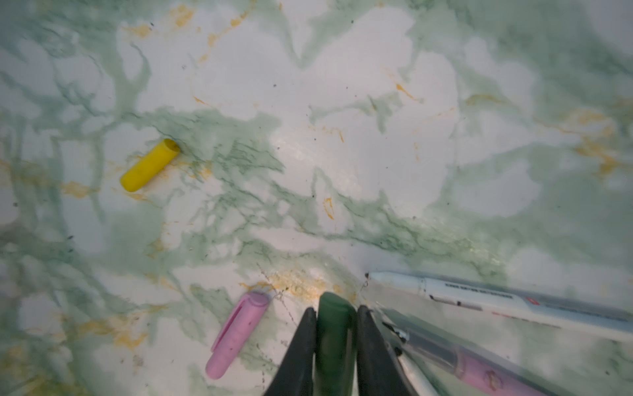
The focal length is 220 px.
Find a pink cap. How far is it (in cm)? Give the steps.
Pixel: (249, 310)
Edges: (207, 374), (260, 293)
Apparent size = √((260 - 207)² + (374 - 293)²) = 97 px
True size ≈ 5.9 cm
Distance = focal length × true size / apparent size = 220 × 5.9 / 97 = 13.4 cm
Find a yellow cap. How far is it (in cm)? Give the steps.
Pixel: (152, 162)
Edges: (124, 188), (175, 142)
Apparent size = √((175 - 124)² + (188 - 142)²) = 69 px
True size ≈ 4.4 cm
Distance = focal length × true size / apparent size = 220 × 4.4 / 69 = 14.0 cm
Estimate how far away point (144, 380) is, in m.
0.161
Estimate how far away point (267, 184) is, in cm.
13.5
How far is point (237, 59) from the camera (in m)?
0.135
